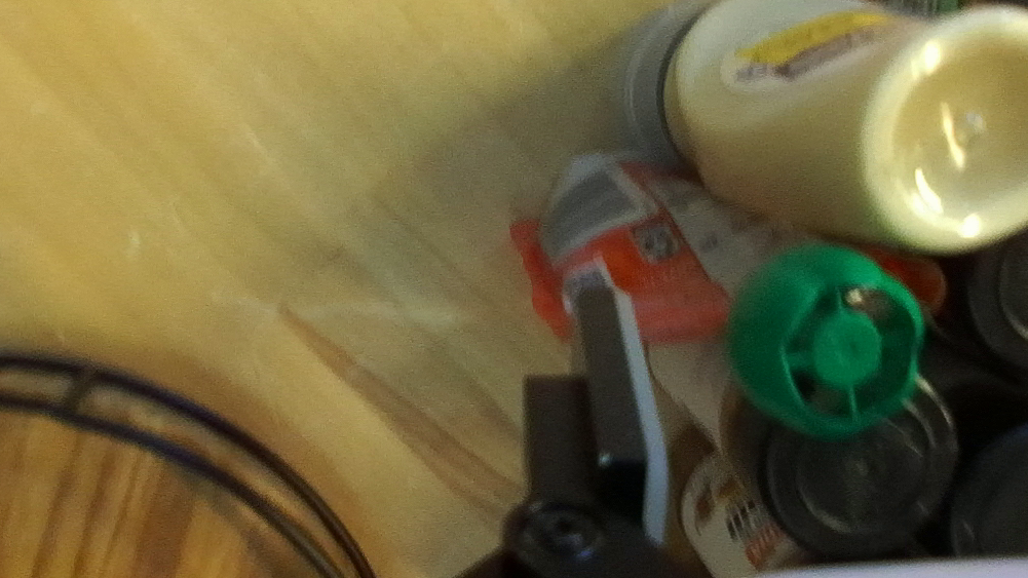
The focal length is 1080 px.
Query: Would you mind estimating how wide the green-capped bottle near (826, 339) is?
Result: 3.3 centimetres
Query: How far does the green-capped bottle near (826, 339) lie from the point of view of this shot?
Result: 17.6 centimetres
